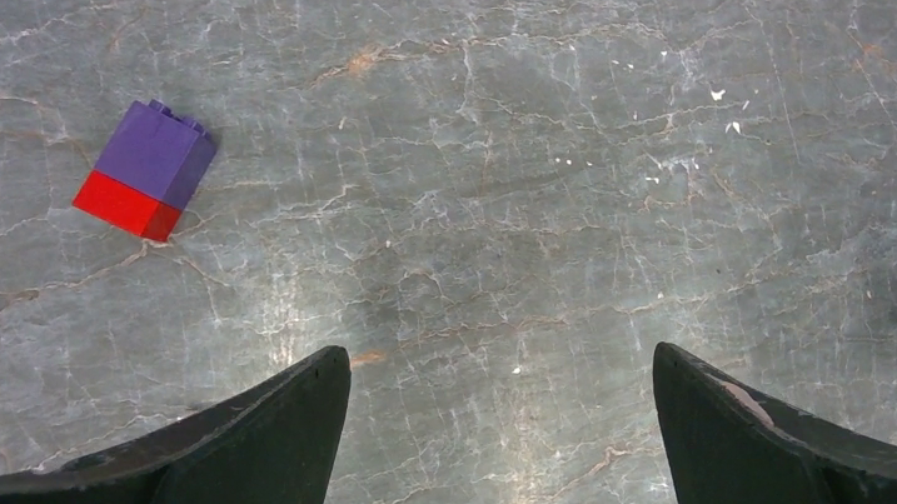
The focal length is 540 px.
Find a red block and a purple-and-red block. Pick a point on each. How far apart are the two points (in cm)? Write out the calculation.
Red block: pixel (108, 198), depth ≈ 24.8 cm
Purple-and-red block: pixel (159, 151), depth ≈ 25.3 cm
Difference across the image ≈ 3.1 cm
Depth difference = 25.3 − 24.8 = 0.5 cm
Total distance = √(difference across the image² + depth difference²) = √(3.1² + 0.5²) = 3.1 cm
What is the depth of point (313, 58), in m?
0.300
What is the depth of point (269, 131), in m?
0.295
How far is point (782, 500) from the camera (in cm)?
8.1
